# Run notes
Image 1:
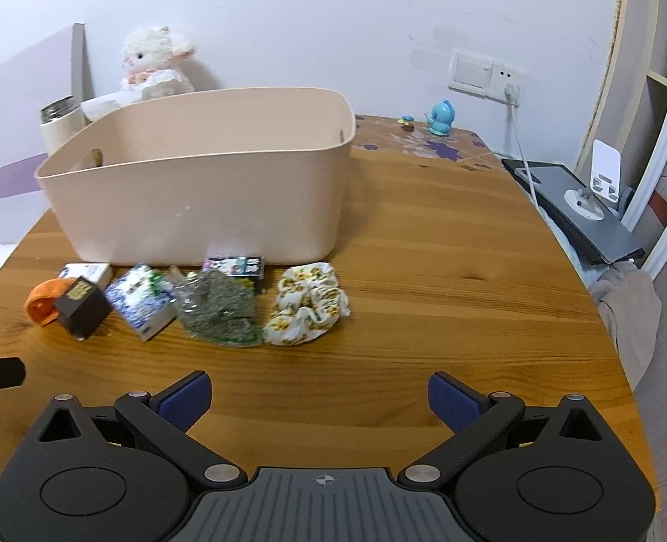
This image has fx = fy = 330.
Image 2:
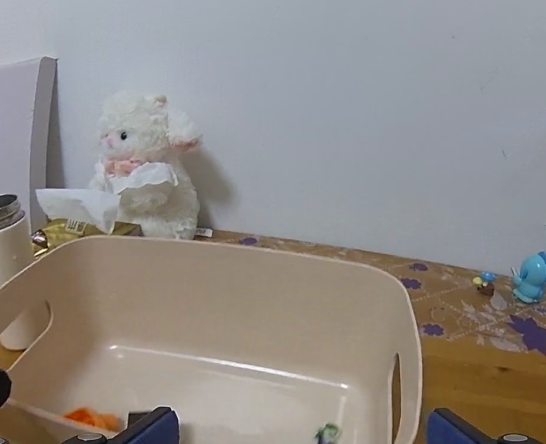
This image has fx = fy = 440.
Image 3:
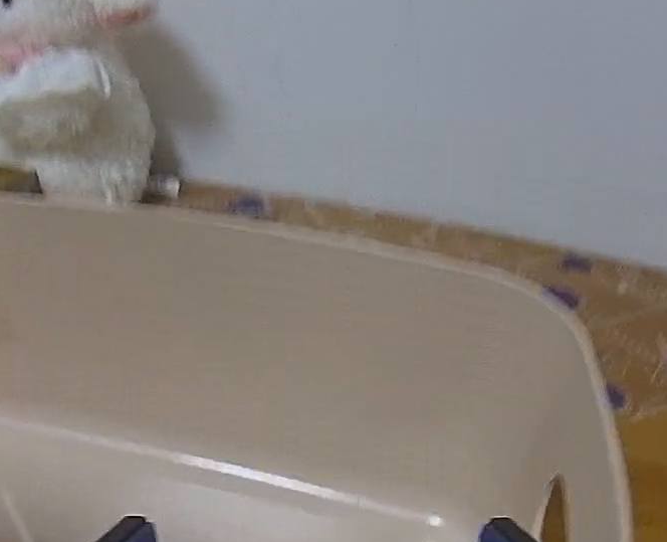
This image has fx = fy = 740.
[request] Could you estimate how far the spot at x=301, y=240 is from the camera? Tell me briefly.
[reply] Approximately 0.274 meters.
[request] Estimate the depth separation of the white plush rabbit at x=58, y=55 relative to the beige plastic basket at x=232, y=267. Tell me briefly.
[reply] Something like 0.178 meters.
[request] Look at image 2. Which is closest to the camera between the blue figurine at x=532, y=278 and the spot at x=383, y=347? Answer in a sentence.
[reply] The spot at x=383, y=347 is the nearer one.
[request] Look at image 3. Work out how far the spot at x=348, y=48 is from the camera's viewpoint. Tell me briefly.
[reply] Estimated at 0.529 meters.
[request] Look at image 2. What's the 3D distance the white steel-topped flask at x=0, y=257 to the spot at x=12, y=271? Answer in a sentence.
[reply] It comes to 0.020 meters.
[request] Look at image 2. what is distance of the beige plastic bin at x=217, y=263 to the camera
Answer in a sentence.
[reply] It's roughly 0.366 meters from the lens.
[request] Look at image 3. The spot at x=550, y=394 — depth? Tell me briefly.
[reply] Close to 0.242 meters.
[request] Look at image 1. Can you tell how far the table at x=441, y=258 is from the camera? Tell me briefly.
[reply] Close to 0.327 meters.
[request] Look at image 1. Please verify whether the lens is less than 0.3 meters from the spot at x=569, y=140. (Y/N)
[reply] N.
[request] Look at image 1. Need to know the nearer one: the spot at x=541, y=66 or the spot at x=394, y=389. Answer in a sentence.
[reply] The closer one is the spot at x=394, y=389.
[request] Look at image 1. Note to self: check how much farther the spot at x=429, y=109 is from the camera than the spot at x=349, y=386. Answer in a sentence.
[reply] That's about 0.411 meters.
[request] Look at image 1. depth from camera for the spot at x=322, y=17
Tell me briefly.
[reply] Maybe 0.510 meters.
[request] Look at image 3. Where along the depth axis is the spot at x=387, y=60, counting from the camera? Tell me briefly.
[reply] 0.527 meters, roughly.
